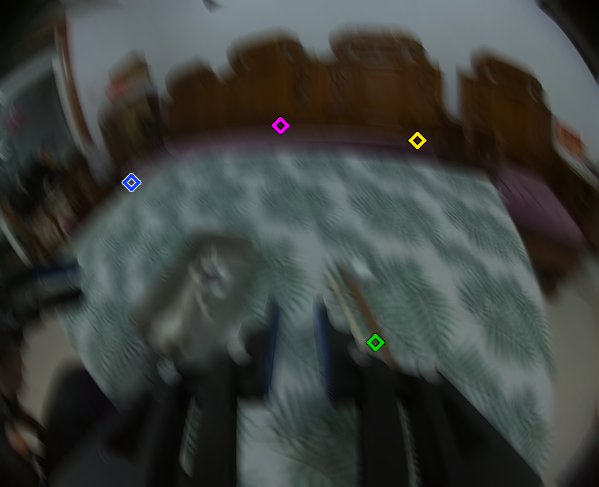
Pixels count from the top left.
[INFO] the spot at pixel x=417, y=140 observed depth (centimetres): 100
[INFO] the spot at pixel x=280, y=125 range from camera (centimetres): 128
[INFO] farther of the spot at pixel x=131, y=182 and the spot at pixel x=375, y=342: spot at pixel x=131, y=182
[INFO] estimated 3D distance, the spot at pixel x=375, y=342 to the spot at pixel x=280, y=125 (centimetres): 138
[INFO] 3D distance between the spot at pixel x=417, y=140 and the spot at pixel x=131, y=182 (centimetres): 182
